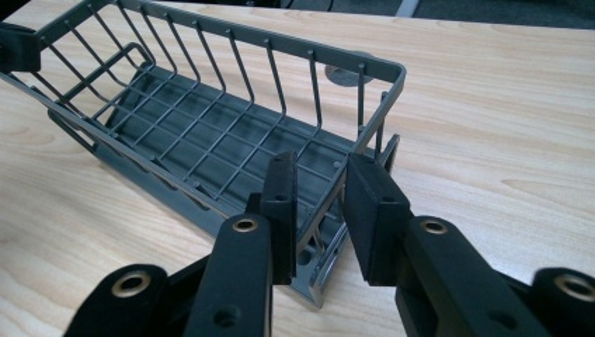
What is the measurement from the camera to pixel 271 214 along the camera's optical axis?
0.075 m

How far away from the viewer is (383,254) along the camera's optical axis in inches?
3.08

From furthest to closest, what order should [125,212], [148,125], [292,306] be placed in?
[148,125], [125,212], [292,306]

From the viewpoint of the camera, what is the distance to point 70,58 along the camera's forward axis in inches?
14.81

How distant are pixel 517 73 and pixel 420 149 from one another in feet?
0.371

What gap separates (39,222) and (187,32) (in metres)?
0.251

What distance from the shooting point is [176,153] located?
0.246 metres

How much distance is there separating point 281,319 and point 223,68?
245mm

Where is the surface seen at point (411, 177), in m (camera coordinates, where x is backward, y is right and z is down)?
(-0.214, 0.080, 0.007)

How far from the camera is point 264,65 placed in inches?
12.09

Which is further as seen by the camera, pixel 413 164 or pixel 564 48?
pixel 564 48

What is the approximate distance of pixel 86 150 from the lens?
282 millimetres

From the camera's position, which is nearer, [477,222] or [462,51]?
[477,222]

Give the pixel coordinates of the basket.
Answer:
(232, 31)

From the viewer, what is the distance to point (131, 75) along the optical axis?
33.6 centimetres

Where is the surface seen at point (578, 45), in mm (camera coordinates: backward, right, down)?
(-254, 235, -102)

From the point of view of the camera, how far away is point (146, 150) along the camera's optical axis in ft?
0.844

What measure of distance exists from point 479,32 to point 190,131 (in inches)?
10.90
